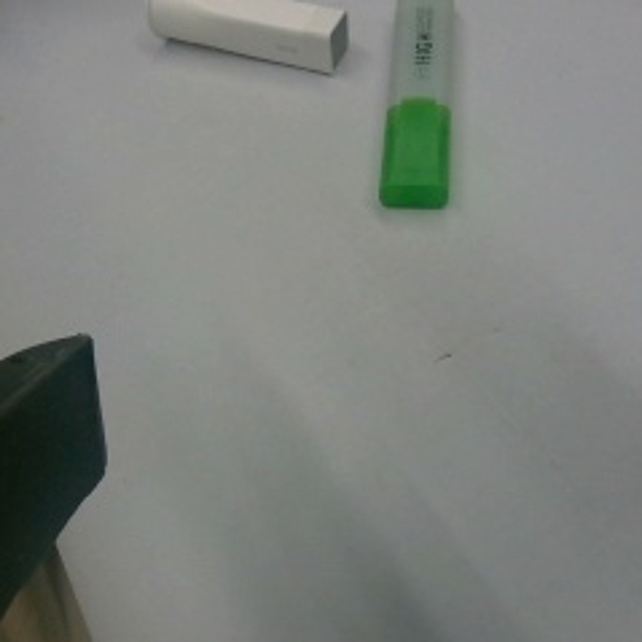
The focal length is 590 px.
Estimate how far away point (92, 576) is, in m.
0.15
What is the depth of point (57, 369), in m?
0.08
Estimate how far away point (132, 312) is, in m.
0.19
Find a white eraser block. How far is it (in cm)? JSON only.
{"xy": [288, 30], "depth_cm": 23.7}
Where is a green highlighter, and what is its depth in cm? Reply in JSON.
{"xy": [417, 124], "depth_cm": 20.7}
